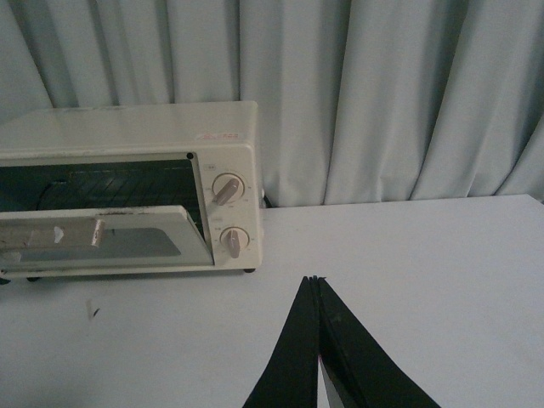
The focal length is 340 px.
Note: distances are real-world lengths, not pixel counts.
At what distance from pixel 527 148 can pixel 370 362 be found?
69.4 centimetres

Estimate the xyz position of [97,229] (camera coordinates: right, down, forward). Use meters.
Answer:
(-0.164, 0.019, 0.315)

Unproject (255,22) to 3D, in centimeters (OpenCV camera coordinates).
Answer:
(-2.4, -25.7, 46.5)

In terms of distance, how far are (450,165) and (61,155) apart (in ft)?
1.960

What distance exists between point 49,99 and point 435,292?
25.58 inches

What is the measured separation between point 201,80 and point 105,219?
0.935 feet

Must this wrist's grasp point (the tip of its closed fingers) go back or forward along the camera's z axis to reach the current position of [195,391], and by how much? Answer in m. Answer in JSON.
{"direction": "forward", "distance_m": 0.243}

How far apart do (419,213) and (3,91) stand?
71.7cm

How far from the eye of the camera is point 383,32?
1.551 feet

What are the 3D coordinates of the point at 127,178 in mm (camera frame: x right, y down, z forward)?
(-219, -45, 508)

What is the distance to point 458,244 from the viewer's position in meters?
0.537

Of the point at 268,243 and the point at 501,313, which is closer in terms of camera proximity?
the point at 501,313

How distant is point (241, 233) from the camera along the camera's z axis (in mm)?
427

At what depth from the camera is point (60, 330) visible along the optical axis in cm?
41.4

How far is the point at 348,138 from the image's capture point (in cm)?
56.2

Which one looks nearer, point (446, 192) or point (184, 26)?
point (184, 26)

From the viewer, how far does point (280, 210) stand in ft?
2.108

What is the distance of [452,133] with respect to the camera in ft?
1.834

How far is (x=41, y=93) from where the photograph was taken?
1.734 ft

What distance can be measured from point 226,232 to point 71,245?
0.171 m

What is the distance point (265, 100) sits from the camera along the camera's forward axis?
20.84 inches

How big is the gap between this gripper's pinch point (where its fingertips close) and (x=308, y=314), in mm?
20

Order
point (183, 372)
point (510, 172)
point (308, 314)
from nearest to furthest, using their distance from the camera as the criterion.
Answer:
point (308, 314) → point (183, 372) → point (510, 172)

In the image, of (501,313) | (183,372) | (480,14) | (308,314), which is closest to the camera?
(308,314)

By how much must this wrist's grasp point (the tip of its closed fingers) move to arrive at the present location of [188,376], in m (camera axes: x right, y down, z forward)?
(-0.098, 0.156, 0.258)

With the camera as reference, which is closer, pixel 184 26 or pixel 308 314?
pixel 308 314

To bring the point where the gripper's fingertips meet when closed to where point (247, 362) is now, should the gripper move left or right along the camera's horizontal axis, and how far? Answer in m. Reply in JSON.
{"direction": "left", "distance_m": 0.035}
